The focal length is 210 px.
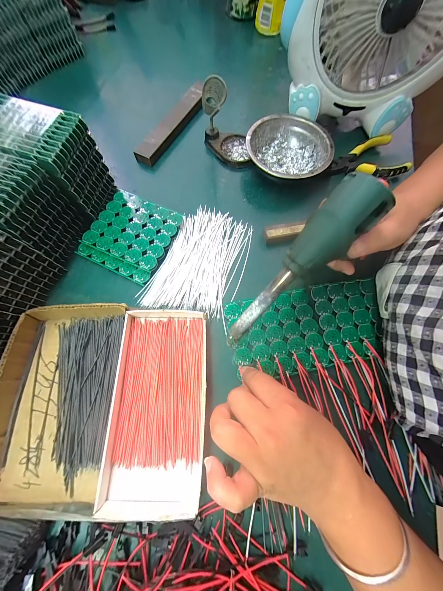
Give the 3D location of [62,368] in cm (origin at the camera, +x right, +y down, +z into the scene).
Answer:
(-17.8, 8.2, 23.8)

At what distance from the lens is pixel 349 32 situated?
0.824 ft

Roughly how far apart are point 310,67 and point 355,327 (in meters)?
0.36

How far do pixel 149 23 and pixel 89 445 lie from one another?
89.8 centimetres

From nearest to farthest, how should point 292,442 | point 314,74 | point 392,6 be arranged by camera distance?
point 292,442
point 392,6
point 314,74

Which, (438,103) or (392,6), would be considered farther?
(438,103)

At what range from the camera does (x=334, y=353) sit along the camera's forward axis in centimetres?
25.0

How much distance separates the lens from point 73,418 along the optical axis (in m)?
0.22

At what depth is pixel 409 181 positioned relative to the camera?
0.24 m

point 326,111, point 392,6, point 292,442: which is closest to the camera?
point 292,442

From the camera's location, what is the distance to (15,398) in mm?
225

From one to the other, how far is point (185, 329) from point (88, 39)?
678 mm

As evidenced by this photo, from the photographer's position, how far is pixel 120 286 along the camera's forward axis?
28.1 centimetres

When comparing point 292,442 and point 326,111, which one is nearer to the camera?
point 292,442

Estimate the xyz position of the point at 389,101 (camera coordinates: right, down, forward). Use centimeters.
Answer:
(24.4, -28.1, 30.8)

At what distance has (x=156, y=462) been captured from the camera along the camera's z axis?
0.696 feet

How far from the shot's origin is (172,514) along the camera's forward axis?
0.618 feet

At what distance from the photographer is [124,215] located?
0.982 ft

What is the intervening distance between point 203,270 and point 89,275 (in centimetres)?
15.2

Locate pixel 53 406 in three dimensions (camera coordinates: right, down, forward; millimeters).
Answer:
(-178, 117, 226)

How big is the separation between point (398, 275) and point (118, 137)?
3.858 ft

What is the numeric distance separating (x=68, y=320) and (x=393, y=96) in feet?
1.75

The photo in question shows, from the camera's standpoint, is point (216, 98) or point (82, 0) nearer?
point (216, 98)
